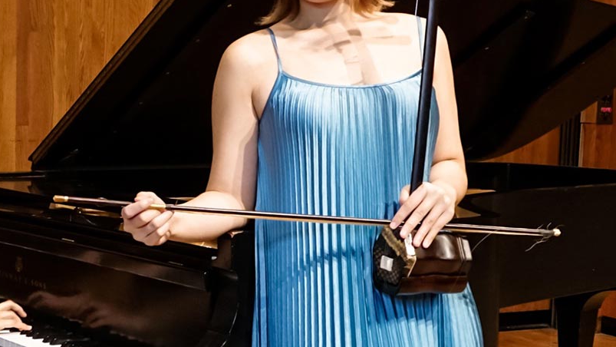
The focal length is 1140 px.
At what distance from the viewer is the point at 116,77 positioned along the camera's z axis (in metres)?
2.74

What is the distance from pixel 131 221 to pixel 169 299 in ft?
1.19

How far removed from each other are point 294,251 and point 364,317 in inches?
6.2

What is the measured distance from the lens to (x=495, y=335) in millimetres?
2812

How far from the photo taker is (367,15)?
2.05 metres

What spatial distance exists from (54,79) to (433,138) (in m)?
3.11

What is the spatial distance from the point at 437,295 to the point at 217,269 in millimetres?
383

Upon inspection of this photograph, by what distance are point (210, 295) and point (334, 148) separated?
356mm

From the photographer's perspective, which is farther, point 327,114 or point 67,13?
point 67,13

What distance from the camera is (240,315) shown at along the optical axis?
6.62 ft

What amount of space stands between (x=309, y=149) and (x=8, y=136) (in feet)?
10.2

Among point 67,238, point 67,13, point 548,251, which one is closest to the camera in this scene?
point 67,238

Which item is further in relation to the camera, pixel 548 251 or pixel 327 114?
pixel 548 251

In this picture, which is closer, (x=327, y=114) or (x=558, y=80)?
(x=327, y=114)

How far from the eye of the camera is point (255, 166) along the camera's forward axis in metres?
2.03

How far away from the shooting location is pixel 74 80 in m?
4.90

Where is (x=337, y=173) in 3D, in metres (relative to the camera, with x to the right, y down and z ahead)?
(0.05, 0.00, 1.95)

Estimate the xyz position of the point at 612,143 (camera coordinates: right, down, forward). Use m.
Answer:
(1.61, -0.17, 6.29)

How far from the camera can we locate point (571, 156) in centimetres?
642

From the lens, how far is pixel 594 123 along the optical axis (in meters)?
6.32

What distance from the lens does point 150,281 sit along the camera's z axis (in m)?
2.16

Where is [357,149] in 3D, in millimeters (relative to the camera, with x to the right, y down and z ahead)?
(83, -42, 1954)

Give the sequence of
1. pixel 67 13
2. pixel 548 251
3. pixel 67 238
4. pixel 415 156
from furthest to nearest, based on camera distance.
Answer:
pixel 67 13, pixel 548 251, pixel 67 238, pixel 415 156
